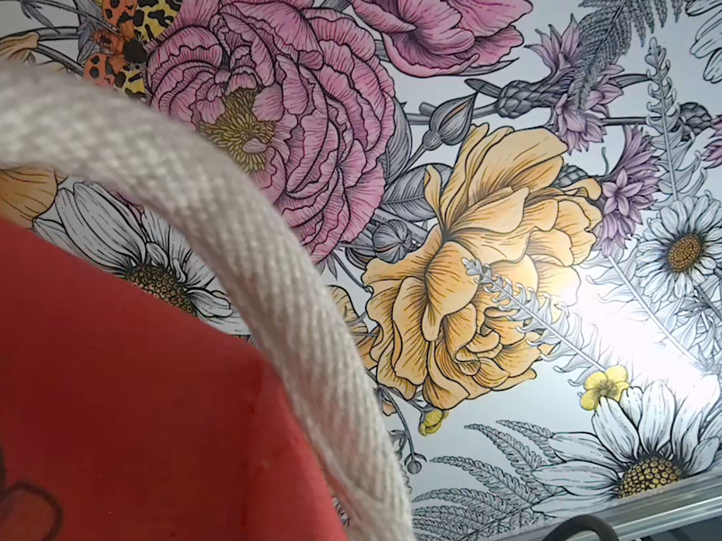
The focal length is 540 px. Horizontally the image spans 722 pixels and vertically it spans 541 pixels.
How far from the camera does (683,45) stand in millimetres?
724

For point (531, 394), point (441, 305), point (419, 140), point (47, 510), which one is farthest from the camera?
point (531, 394)

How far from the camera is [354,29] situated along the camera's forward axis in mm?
643

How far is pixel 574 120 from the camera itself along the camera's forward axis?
723 millimetres

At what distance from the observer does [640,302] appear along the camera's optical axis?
80.6 cm

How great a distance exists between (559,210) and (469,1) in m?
0.268

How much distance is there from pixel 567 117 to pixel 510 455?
44.5cm

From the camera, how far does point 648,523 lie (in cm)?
87.9

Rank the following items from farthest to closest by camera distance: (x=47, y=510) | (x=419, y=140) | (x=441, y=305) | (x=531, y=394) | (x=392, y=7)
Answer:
(x=531, y=394)
(x=441, y=305)
(x=419, y=140)
(x=392, y=7)
(x=47, y=510)

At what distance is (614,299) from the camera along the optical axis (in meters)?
0.798

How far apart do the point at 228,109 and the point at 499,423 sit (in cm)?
55.6

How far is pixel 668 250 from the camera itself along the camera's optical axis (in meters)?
0.793

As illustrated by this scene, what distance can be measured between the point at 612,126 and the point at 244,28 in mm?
462

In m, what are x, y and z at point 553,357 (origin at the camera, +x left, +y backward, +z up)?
(-0.254, -0.806, -0.114)

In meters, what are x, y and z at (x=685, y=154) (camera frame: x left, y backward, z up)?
(-0.391, -0.762, 0.134)

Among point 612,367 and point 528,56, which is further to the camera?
point 612,367

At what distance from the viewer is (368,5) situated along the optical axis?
0.640 m

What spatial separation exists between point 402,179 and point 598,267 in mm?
289

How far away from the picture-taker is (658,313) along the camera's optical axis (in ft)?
2.677

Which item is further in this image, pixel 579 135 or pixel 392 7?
pixel 579 135

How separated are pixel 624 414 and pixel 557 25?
0.509 metres

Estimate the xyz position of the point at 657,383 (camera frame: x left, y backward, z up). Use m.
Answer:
(-0.402, -0.846, -0.150)

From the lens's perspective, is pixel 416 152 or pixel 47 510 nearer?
pixel 47 510
